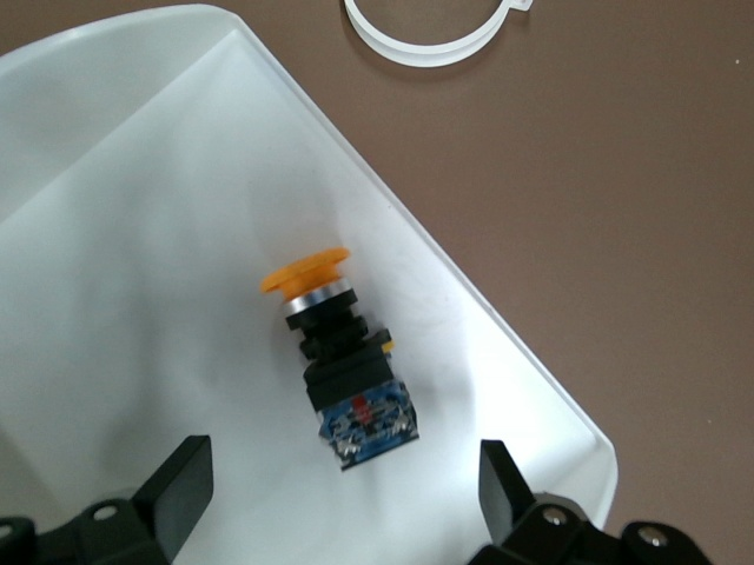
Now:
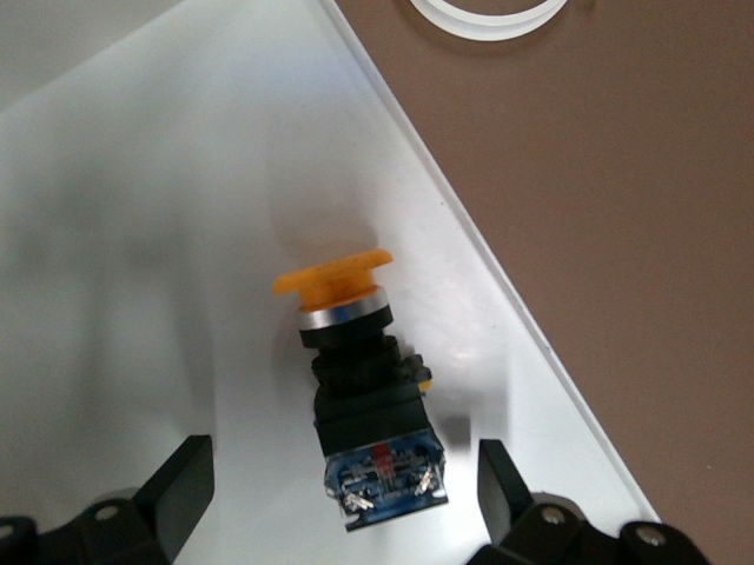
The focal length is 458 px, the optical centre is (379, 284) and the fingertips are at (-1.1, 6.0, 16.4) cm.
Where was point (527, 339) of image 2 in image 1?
[474, 305]
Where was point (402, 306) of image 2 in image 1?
[368, 292]
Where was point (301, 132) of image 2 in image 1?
[270, 169]
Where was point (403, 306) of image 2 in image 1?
[369, 292]
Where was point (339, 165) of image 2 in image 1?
[304, 189]
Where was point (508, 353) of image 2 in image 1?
[461, 319]
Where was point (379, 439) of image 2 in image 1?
[356, 392]
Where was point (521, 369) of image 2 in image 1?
[473, 330]
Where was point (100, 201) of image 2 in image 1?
[120, 252]
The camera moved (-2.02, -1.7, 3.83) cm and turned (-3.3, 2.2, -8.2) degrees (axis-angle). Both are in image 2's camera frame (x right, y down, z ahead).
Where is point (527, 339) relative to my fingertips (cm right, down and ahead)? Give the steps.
Same point in image 1: (474, 305)
Lens distortion: small
Corrected for the turn = (474, 305) rotated by (3.3, -2.2, 8.2) degrees = (454, 291)
Parallax in x = 454 − 527 = -73 px
Pixels from centre = 454 − 379 = 75 px
Depth = (focal length × move right − pixels from centre × move ahead) ÷ parallax = (458 × (-2.02) − 75 × 3.83) ÷ (-73) = (-925.16 − 287.25) ÷ (-73) = -1212.41 ÷ (-73) = 16.6 cm
Right of the camera = (x − centre x) × depth ÷ focal length = (527 − 379) × 16.6 ÷ 458 = 5.4 cm
Down from the camera = (y − centre y) × depth ÷ focal length = (339 − 284) × 16.6 ÷ 458 = 2.0 cm
Offset = (right, down, depth) − fingertips = (5.4, 2.0, 16.6) − (-1.1, 6.0, 16.4) = (6.5, -4.0, 0.2) cm
Would the fingertips close on that exact spot? no
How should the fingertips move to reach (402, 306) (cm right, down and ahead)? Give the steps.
Same point in image 1: (368, 292)
Lens distortion: small
Corrected for the turn = (368, 292) rotated by (3.3, -2.2, 8.2) degrees = (351, 263)
Parallax in x = 351 − 402 = -51 px
Pixels from centre = 351 − 379 = -28 px
Depth = (focal length × move right − pixels from centre × move ahead) ÷ parallax = (458 × (-2.02) − (-28) × 3.83) ÷ (-51) = (-925.16 − (-107.24)) ÷ (-51) = -817.92 ÷ (-51) = 16.0 cm
Right of the camera = (x − centre x) × depth ÷ focal length = (402 − 379) × 16.0 ÷ 458 = 0.8 cm
Down from the camera = (y − centre y) × depth ÷ focal length = (306 − 284) × 16.0 ÷ 458 = 0.8 cm
Offset = (right, down, depth) − fingertips = (0.8, 0.8, 16.0) − (-1.1, 6.0, 16.4) = (1.9, -5.2, -0.4) cm
Would the fingertips close on that exact spot? no
